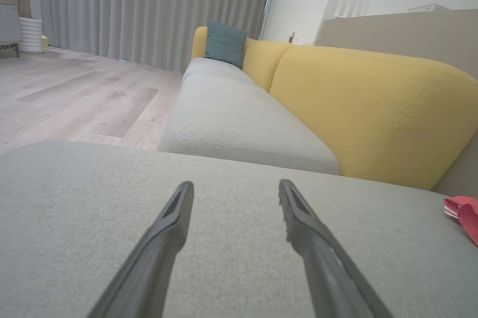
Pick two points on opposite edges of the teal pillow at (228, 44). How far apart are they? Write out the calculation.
Actual size ≈ 43.1 cm
Edges: (207, 38), (243, 49)
Apparent size = sqrt((243 - 207)^2 + (49 - 38)^2) = 38 px
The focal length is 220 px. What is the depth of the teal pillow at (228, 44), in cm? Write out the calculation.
Depth = focal length * actual size / apparent size = 220 * 43.1 / 38 = 249.5 cm
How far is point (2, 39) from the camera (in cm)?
187.2
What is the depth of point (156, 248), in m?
0.069
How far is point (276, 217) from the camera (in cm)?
29.4
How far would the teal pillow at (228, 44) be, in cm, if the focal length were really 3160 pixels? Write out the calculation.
Depth = focal length * actual size / apparent size = 3160 * 43.1 / 38 = 3584.1 cm
